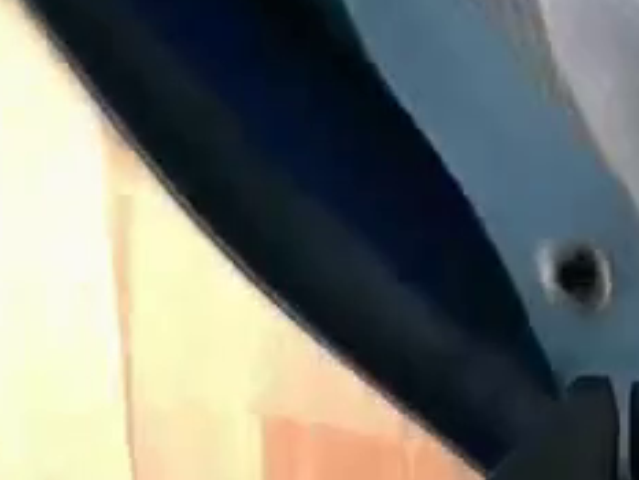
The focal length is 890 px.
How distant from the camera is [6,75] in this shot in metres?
0.274

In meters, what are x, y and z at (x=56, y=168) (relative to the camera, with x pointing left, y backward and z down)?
(0.071, -0.272, -0.020)

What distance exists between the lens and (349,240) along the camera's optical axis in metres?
0.186

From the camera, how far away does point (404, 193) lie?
186 mm

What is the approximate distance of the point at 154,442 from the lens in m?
0.276

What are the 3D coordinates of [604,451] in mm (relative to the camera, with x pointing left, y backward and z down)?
(-26, -77, 19)

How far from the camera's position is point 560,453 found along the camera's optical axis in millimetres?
77

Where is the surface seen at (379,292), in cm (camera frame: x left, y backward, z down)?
(-1.3, -18.5, 1.1)

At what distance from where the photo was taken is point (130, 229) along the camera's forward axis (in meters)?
0.263

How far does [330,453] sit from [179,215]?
7.6 cm

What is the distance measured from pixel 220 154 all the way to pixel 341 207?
0.085 ft

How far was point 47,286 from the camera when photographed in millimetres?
285

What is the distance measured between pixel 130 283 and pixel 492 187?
12.4 cm

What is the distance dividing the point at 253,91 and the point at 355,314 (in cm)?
4.9

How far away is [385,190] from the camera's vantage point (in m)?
0.186

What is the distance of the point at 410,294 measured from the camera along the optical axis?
0.184m

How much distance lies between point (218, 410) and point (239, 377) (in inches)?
0.54
